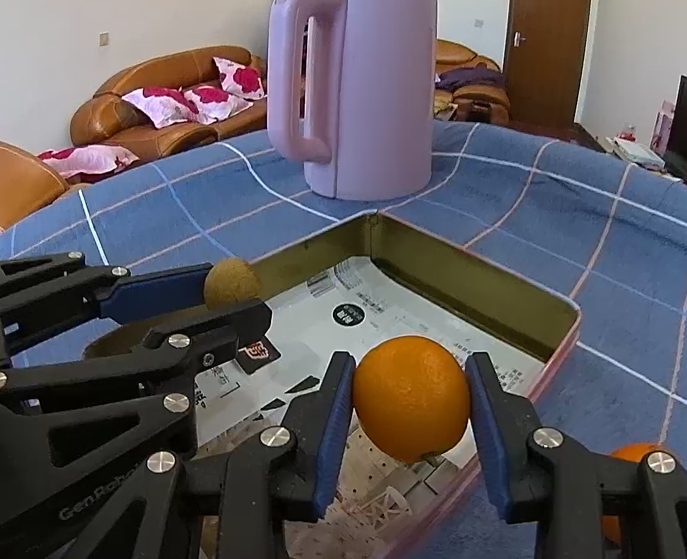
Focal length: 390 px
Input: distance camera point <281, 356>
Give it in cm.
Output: Roughly 20.6 centimetres.
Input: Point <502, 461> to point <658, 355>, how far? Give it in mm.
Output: Roughly 199 millimetres.
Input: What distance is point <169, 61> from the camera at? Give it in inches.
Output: Roughly 88.8 inches.
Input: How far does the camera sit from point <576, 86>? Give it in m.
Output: Roughly 3.190 metres.
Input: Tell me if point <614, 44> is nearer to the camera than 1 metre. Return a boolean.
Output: False
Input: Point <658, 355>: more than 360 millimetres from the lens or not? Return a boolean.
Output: False
